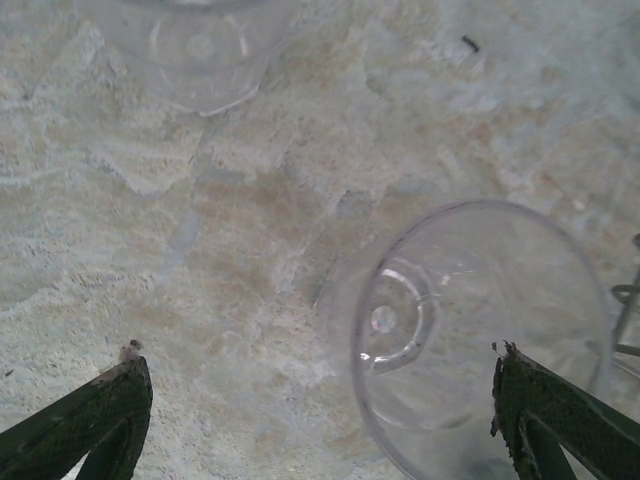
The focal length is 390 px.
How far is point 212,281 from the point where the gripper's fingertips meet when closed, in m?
0.099

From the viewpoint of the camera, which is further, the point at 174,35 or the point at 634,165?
the point at 634,165

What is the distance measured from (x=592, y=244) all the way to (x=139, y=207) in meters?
0.249

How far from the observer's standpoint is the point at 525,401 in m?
0.081

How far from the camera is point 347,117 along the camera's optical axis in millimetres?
201

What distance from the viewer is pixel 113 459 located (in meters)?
0.081

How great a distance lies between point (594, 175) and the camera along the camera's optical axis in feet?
0.768

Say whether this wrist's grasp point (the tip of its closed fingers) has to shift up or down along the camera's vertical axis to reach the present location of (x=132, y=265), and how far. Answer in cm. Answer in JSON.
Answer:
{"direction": "up", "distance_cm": 2.2}

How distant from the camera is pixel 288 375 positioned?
0.603 feet

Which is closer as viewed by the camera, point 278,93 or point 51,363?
point 51,363

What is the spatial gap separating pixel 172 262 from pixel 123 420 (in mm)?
101

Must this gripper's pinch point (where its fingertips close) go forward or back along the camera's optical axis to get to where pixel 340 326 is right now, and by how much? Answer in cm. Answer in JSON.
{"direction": "forward", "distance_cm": 9.6}

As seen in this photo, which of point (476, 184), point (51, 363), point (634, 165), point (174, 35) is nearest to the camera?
point (51, 363)

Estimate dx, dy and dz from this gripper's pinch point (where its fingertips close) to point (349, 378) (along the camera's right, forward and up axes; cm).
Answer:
(1.4, 9.5, -3.3)

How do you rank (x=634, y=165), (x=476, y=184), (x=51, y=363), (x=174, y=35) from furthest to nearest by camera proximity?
(x=634, y=165) > (x=476, y=184) > (x=174, y=35) > (x=51, y=363)

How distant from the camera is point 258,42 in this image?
0.193m

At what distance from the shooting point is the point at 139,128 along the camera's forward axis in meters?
0.178

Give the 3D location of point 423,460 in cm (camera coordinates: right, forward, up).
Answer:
(5.3, 19.6, -11.0)

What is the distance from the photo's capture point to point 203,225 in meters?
0.181

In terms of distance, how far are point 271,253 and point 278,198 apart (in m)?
0.027

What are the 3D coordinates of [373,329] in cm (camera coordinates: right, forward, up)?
(2.7, 19.5, -4.4)

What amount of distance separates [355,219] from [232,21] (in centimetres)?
11.5

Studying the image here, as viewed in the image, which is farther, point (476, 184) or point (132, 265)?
point (476, 184)

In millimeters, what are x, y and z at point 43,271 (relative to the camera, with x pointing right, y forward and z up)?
(-117, 164, -13)

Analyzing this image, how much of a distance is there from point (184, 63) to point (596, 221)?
0.805 ft

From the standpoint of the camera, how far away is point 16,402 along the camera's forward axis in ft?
0.519

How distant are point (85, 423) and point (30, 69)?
16.9 centimetres
